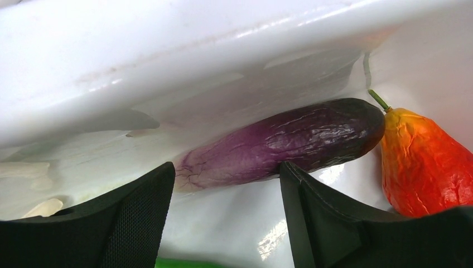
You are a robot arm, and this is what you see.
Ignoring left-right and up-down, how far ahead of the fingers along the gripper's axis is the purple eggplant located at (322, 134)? Approximately 1.6 cm.
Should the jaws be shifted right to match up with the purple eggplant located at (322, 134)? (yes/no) Yes
